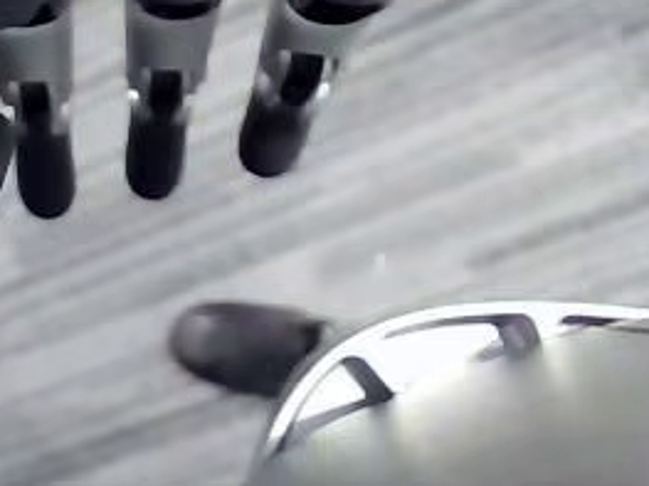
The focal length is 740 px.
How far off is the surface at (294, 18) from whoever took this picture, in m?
Around 0.137 metres.
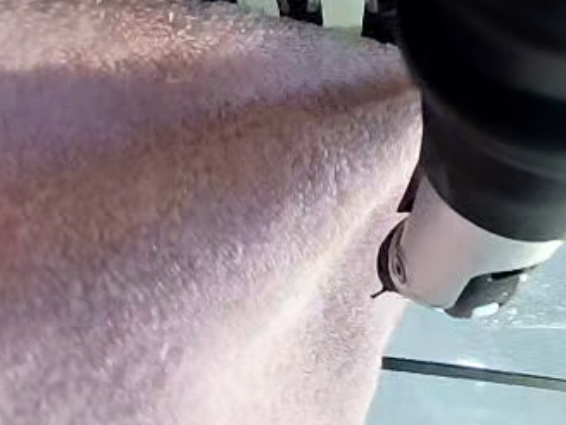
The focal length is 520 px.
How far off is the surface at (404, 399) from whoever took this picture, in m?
Around 0.250 metres.
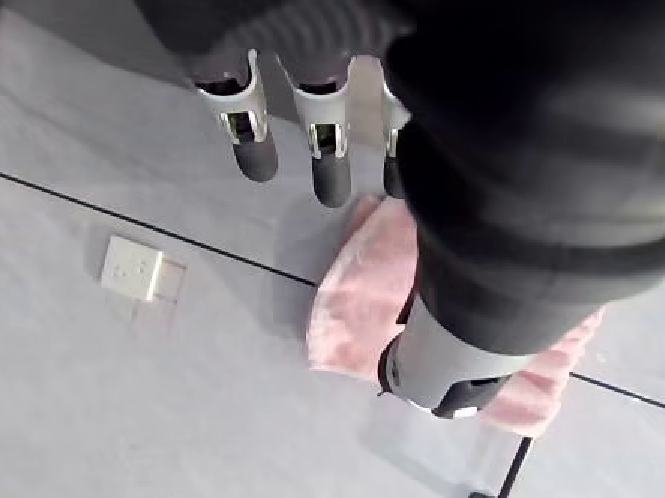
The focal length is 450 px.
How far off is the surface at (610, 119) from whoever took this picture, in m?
Around 0.054 metres.
